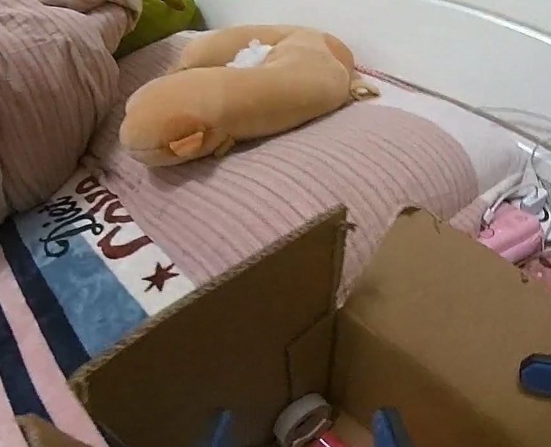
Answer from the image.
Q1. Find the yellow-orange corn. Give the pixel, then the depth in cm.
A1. No yellow-orange corn in view, so I can't say.

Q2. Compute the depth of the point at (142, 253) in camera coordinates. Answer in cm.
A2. Estimated at 41.8 cm.

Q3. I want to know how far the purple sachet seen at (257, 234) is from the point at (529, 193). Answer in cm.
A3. I can't tell, because I don't see any purple sachet.

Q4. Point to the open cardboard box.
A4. (442, 329)

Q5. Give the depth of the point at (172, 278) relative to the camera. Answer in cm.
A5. The point at (172, 278) sits about 38.4 cm away.

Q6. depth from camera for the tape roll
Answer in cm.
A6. 23.0 cm.

